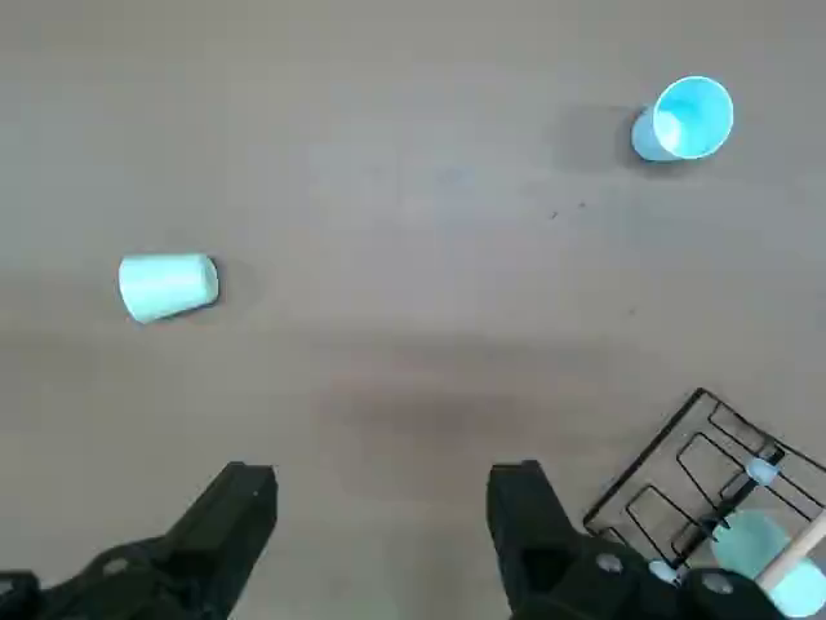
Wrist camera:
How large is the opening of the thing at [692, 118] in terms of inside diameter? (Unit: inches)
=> 2.6
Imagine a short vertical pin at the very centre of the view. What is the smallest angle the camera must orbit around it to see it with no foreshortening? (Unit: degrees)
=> 82
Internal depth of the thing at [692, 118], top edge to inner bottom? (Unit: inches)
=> 2.8
